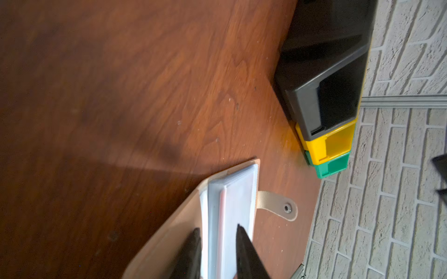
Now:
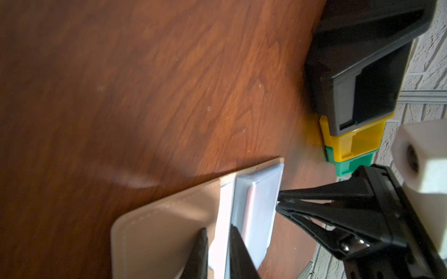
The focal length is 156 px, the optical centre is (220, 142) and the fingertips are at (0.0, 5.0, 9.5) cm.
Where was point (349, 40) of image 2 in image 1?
[309, 57]
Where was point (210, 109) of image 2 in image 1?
[181, 123]
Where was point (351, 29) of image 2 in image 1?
[310, 48]
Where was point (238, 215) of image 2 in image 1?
[213, 218]
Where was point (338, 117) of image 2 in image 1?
[307, 124]
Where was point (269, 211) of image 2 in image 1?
[245, 211]
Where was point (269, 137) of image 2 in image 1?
[243, 145]
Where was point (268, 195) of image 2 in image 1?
[242, 196]
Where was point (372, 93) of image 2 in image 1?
[336, 101]
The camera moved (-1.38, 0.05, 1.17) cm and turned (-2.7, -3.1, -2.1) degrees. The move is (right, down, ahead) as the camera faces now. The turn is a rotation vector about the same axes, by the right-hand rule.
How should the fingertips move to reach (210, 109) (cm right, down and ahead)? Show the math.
Match in image 1: (181, 123)
Lens distortion: small
Corrected for the turn = (181, 123) rotated by (2.7, 3.1, 2.1) degrees = (190, 115)
Disparity in x = 190 - 210 = -20 px
Pixels from centre = 190 - 220 = -30 px
Depth = (focal length * move right - pixels from centre * move ahead) / disparity = (156 * (-1.38) - (-30) * 1.17) / (-20) = (-215.28 - (-35.1)) / (-20) = -180.18 / (-20) = 9.0 cm
Right of the camera = (x - centre x) * depth / focal length = (210 - 220) * 9.0 / 156 = -0.6 cm
Down from the camera = (y - centre y) * depth / focal length = (109 - 142) * 9.0 / 156 = -1.9 cm
From the fingertips = (right, down, depth) - fingertips = (-0.6, -1.9, 9.0) - (0.0, 5.0, 9.5) = (-0.6, -6.9, -0.5) cm
If I closed now, would that point be between the fingertips? no
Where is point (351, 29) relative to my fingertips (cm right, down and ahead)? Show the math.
Match in image 1: (310, 48)
Lens distortion: small
Corrected for the turn = (310, 48) rotated by (2.7, 3.1, 2.1) degrees = (328, 38)
Disparity in x = 328 - 351 = -23 px
Pixels from centre = 328 - 220 = 108 px
Depth = (focal length * move right - pixels from centre * move ahead) / disparity = (156 * (-1.38) - 108 * 1.17) / (-23) = (-215.28 - 126.36) / (-23) = -341.64 / (-23) = 14.9 cm
Right of the camera ≈ 12.6 cm
Down from the camera ≈ -10.2 cm
From the fingertips = (right, down, depth) - fingertips = (12.6, -10.2, 14.9) - (0.0, 5.0, 9.5) = (12.6, -15.2, 5.4) cm
If I closed now, would that point be between the fingertips? no
